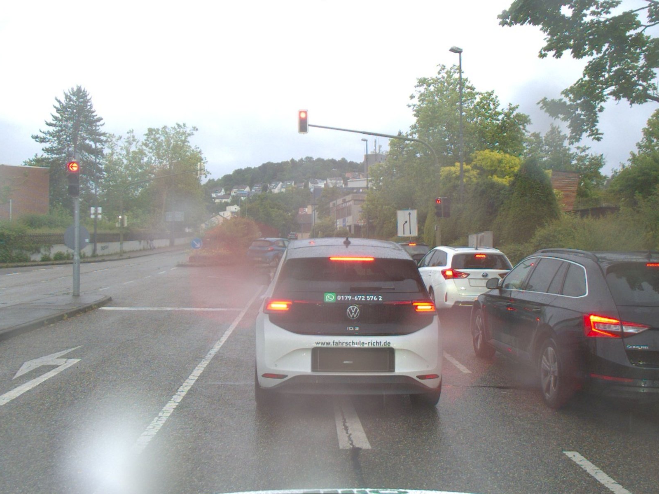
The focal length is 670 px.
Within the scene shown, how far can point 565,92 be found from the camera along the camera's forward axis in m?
16.1

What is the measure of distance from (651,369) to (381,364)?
2.22 m

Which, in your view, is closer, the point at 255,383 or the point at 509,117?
the point at 255,383

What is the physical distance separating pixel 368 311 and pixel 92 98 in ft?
264

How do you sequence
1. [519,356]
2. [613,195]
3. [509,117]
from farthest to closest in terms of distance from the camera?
[509,117]
[613,195]
[519,356]

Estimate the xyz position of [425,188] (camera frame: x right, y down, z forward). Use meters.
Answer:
(6.55, -3.81, 45.41)

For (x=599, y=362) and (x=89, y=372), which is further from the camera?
(x=89, y=372)

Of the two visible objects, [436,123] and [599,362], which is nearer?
[599,362]

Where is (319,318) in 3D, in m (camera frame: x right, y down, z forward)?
(-0.09, 0.59, 5.73)

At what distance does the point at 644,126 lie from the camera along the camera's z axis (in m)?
48.7

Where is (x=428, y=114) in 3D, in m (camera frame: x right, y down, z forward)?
(7.91, -10.12, 53.40)

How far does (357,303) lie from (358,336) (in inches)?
10.7

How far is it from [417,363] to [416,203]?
1624 inches

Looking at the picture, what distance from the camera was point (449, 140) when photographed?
2161 inches

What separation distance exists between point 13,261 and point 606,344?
42.5m

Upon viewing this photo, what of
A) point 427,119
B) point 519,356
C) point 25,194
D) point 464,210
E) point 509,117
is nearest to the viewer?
point 519,356

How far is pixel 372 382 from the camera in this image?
5.73m

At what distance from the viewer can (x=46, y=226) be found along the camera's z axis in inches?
2017

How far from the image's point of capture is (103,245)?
5207 centimetres

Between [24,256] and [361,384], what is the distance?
41744mm

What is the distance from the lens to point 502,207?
27.6 m

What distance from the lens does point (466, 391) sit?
5.81m

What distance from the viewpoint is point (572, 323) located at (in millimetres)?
6144
